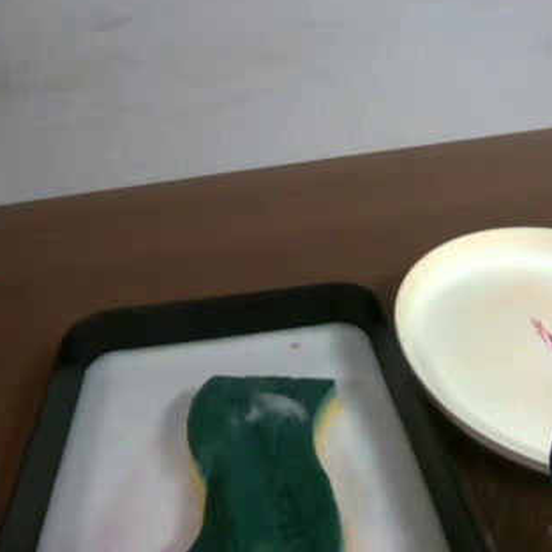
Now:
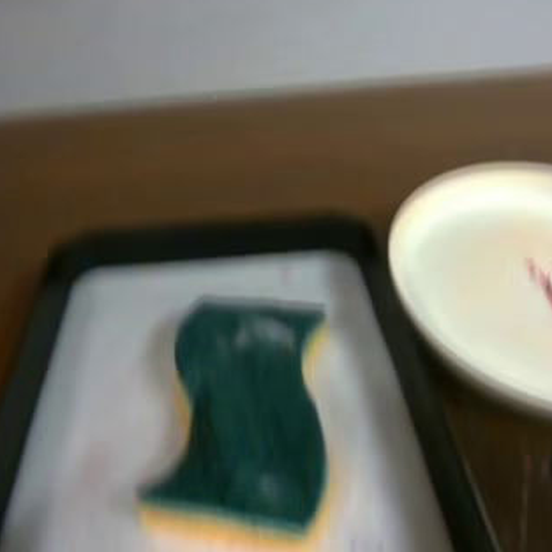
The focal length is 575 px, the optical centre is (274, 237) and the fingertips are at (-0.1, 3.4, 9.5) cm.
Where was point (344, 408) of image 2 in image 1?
[358, 480]
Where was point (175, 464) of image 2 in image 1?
[190, 550]
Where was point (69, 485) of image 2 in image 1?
out of view
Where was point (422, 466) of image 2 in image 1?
[442, 541]
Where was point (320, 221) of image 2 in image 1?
[327, 295]
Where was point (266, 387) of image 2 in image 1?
[279, 462]
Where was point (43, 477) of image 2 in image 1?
out of view
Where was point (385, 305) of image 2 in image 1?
[395, 374]
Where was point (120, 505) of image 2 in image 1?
out of view
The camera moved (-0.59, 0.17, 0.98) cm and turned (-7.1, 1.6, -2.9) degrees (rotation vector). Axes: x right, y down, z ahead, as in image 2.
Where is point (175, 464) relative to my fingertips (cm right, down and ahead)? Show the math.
Same point in image 1: (190, 550)
Lens distortion: small
With the camera's turn undone = (190, 550) rotated by (7.1, -1.6, 2.9) degrees = (165, 460)
Shift in x = 165 − 175 = -10 px
Pixels from centre = 165 − 274 = -109 px
Depth = (focal length × move right − pixels from centre × move ahead) ÷ shift = (575 × (-0.59) − (-109) × 0.98) ÷ (-10) = (-339.25 − (-106.82)) ÷ (-10) = -232.43 ÷ (-10) = 23.2 cm
Right of the camera = (x − centre x) × depth ÷ focal length = (175 − 274) × 23.2 ÷ 575 = -4.0 cm
Down from the camera = (y − centre y) × depth ÷ focal length = (464 − 237) × 23.2 ÷ 575 = 9.2 cm
Offset = (right, down, depth) − fingertips = (-4.0, 9.2, 23.2) − (-0.1, 3.4, 9.5) = (-3.9, 5.8, 13.7) cm
Would closing now pinch that exact spot? no
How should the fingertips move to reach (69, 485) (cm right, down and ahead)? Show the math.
Same point in image 1: out of view, so can't triangulate
Depth by eye ≈ 24.4 cm
Right of the camera = (x − centre x) × depth ÷ focal length = (69 − 274) × 24.4 ÷ 575 = -8.7 cm
Down from the camera = (y − centre y) × depth ÷ focal length = (485 − 237) × 24.4 ÷ 575 = 10.5 cm
Offset = (right, down, depth) − fingertips = (-8.7, 10.5, 24.4) − (-0.1, 3.4, 9.5) = (-8.6, 7.1, 14.9) cm
Would closing now pinch that exact spot? no
